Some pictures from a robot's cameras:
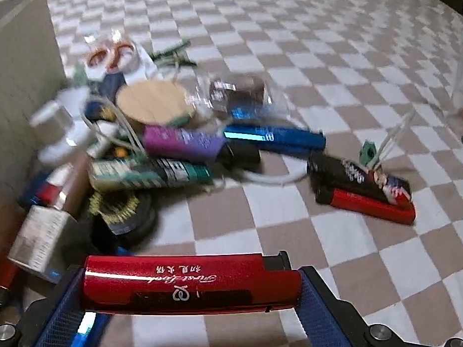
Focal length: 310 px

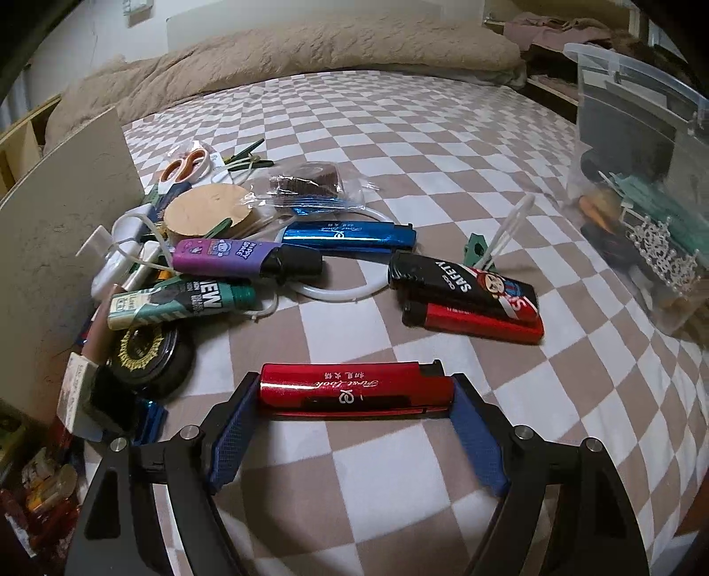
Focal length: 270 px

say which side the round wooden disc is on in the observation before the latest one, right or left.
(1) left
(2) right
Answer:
(1)
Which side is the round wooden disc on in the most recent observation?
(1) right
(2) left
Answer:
(2)
